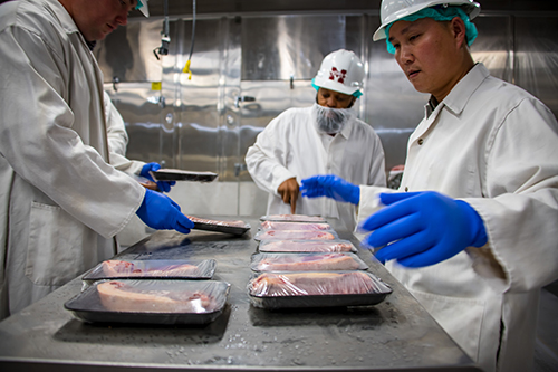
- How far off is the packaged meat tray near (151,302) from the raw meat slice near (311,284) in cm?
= 25.1
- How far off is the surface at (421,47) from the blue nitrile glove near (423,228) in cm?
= 48.3
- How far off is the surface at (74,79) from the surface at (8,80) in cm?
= 16.0
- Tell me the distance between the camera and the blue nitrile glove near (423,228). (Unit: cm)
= 70.4
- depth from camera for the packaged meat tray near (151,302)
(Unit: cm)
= 59.4
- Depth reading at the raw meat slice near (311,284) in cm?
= 66.5
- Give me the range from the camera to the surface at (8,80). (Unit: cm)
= 85.6
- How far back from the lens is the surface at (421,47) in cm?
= 96.0
